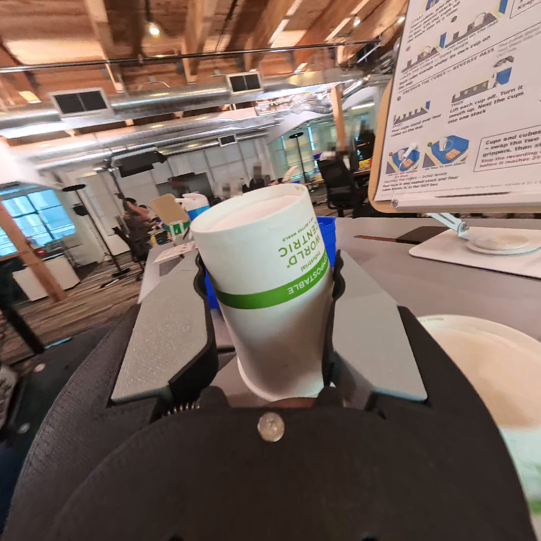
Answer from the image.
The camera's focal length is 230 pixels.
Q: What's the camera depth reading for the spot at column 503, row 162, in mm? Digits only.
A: 271
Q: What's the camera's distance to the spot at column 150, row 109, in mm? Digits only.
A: 3868
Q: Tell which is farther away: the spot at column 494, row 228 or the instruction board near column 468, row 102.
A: spot at column 494, row 228
